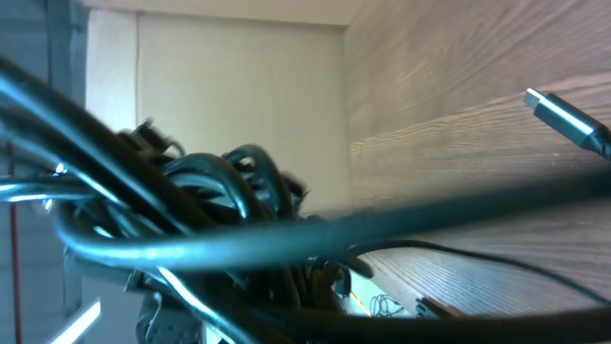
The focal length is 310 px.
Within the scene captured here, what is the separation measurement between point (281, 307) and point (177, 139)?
100.2 cm

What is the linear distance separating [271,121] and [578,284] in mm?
839

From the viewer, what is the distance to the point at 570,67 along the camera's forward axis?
34.2 cm

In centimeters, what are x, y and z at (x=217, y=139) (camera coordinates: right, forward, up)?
(-27.5, 99.4, 9.8)

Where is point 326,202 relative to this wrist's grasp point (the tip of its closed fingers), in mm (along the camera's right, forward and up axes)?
(79, 930, -69)

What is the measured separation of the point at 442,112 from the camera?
55.8 centimetres

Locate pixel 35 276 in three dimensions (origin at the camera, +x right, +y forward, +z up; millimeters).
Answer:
(-2174, 2500, -864)

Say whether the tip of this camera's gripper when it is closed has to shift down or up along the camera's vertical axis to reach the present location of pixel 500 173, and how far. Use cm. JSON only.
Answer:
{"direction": "up", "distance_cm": 3.1}

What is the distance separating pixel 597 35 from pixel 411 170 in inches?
15.02

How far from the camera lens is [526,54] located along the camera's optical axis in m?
0.392

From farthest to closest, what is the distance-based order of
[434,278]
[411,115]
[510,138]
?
[411,115], [434,278], [510,138]

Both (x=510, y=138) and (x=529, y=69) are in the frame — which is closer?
(x=529, y=69)

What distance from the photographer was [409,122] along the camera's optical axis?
67.0 centimetres

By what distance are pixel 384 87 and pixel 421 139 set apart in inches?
8.21

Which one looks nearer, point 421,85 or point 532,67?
point 532,67

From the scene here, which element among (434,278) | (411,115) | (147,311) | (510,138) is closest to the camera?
(147,311)

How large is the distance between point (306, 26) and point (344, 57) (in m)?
0.167

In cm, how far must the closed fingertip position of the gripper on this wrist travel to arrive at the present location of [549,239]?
41.3

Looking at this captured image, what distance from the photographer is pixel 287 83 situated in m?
1.032

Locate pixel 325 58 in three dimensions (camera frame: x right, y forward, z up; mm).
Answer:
(75, 1052, 379)

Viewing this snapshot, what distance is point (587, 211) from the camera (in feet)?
1.085

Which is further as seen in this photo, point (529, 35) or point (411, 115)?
point (411, 115)

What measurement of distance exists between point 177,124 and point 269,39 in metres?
0.412

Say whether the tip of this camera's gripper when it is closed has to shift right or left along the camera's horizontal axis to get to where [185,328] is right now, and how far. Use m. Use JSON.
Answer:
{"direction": "left", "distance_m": 0.103}

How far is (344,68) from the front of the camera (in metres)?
1.042

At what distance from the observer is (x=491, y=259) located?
0.462 metres

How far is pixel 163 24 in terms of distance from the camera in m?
0.989
